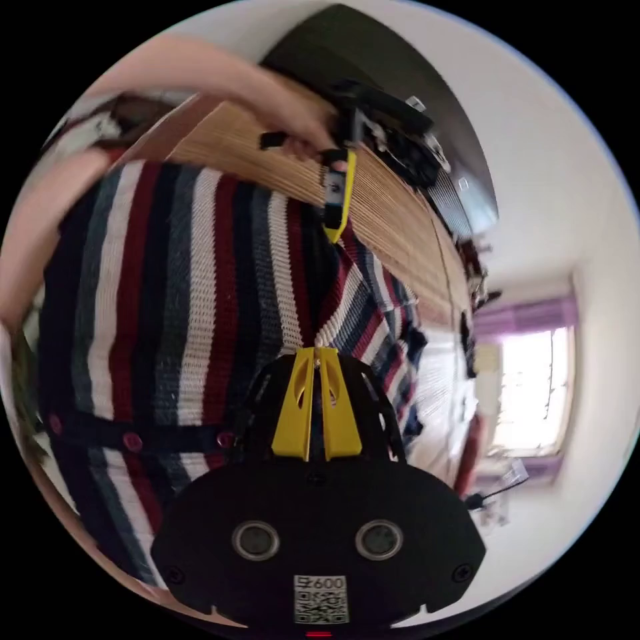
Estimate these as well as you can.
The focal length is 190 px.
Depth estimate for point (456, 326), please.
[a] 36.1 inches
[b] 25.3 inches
a
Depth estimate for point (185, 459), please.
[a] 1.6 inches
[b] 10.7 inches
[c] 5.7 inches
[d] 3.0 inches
c
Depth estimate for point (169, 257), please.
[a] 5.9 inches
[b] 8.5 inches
a
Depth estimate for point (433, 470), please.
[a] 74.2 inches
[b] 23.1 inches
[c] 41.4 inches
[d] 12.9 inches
b
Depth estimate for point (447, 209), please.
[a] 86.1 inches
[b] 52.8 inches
b
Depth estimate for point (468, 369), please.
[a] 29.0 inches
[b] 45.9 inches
b
